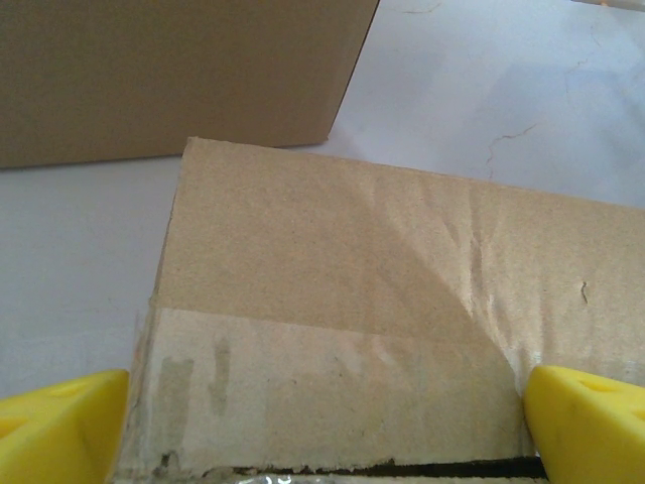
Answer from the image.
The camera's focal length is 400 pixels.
When the surface at <399, 410> and the surface at <192, 43> are compared by camera distance, the farther is the surface at <192, 43>.
The surface at <367, 220> appears at a camera distance of 109 millimetres.
The 3D distance between the surface at <80, 216> and the surface at <399, 410> comes to 227 millimetres.
In terms of distance to the camera, between the surface at <454, 265> and the surface at <347, 110> the larger belongs to the surface at <347, 110>.
